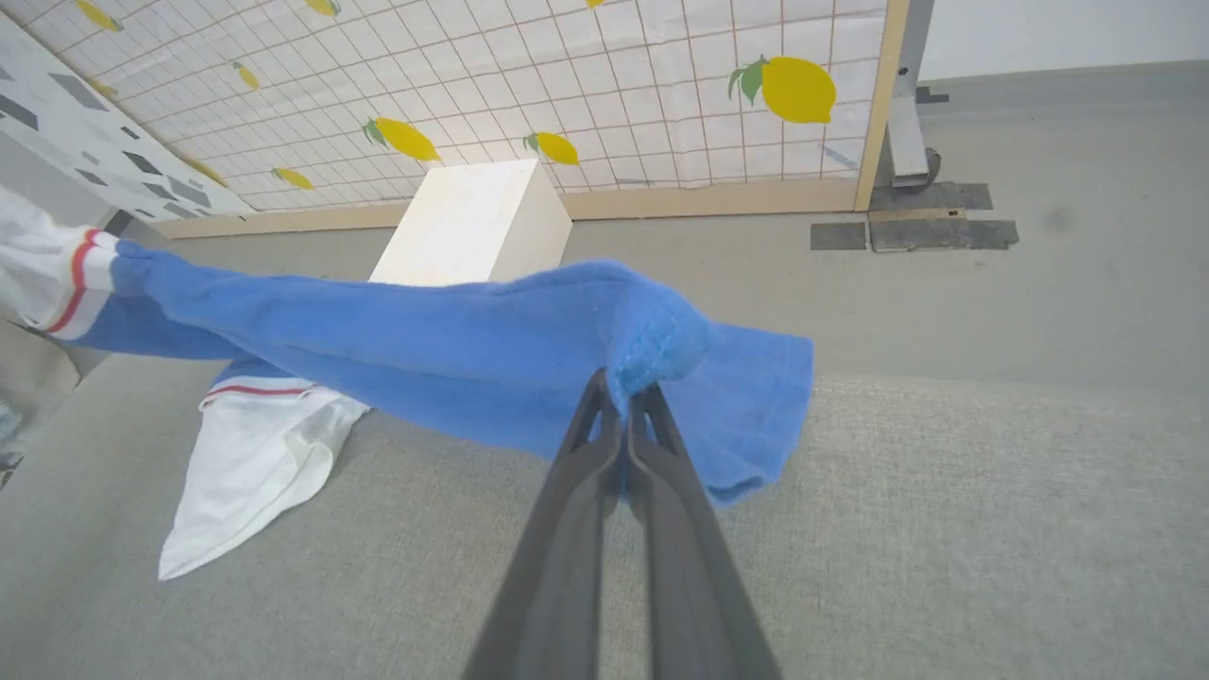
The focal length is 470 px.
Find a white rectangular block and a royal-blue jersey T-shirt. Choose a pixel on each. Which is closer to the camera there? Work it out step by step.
White rectangular block: pixel (472, 221), depth ≈ 70.0 cm
Royal-blue jersey T-shirt: pixel (426, 341), depth ≈ 15.8 cm
Depths: 15.8 < 70.0
Closer to the camera: royal-blue jersey T-shirt
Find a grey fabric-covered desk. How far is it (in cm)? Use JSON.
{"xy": [945, 529], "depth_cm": 17.2}
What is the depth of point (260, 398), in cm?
29.2
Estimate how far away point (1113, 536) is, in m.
0.156
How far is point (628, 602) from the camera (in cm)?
18.7
